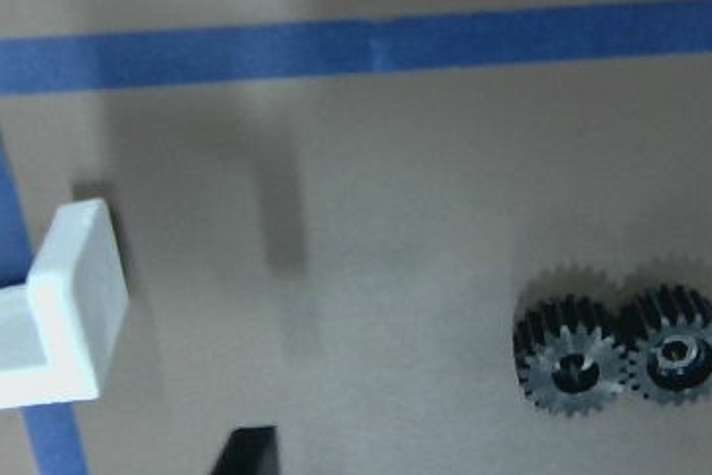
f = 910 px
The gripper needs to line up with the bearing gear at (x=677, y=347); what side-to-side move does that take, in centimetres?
I'd say 3.0 cm right.
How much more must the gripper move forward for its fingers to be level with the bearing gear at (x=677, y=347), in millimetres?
I'd say 20 mm.
